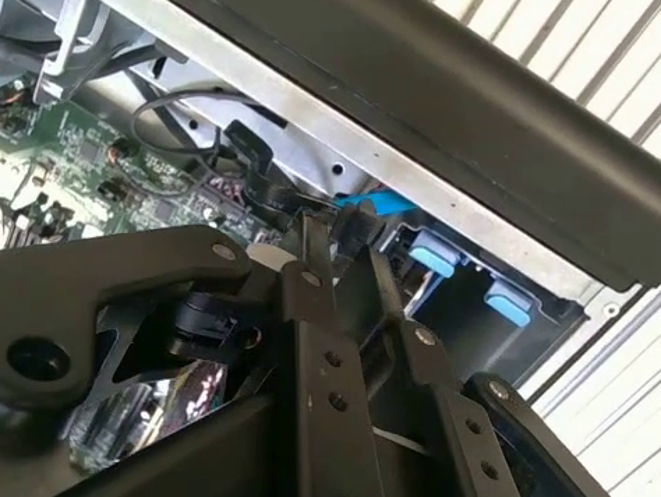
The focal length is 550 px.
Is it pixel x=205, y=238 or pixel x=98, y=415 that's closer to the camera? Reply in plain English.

Checking pixel x=205, y=238 against pixel x=98, y=415, the one with less depth is pixel x=205, y=238.

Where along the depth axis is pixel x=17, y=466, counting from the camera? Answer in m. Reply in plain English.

From the lens, pixel x=17, y=466 is about 0.064 m away.

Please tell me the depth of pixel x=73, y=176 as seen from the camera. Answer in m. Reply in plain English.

The distance between the camera and pixel x=73, y=176 comes out to 0.353 m.

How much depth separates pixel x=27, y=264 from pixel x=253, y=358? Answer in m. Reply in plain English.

The distance from the camera to pixel x=253, y=358 minus the distance to pixel x=27, y=264 comes out to 0.033 m.

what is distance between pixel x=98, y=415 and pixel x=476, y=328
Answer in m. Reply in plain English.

Going straight from pixel x=98, y=415 to pixel x=476, y=328 covers 0.310 m.

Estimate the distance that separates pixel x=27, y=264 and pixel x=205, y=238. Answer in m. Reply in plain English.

From pixel x=27, y=264 to pixel x=205, y=238 it is 0.039 m.

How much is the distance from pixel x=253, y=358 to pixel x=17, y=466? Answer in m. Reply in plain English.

The Euclidean distance from pixel x=253, y=358 to pixel x=17, y=466 measures 0.054 m.

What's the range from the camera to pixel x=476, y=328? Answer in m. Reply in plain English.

The picture puts pixel x=476, y=328 at a depth of 0.262 m.

